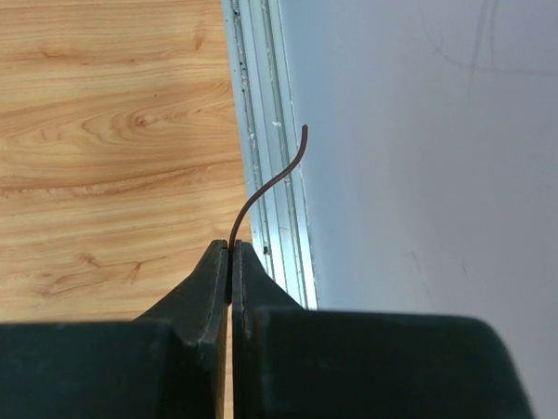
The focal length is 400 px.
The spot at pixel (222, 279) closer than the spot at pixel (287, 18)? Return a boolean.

true

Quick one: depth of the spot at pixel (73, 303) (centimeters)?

31.2 centimeters

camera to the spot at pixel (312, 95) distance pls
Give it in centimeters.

35.2 centimeters

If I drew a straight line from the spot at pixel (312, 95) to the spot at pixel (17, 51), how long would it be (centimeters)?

25.0 centimeters

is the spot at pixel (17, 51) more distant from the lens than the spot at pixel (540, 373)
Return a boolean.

true

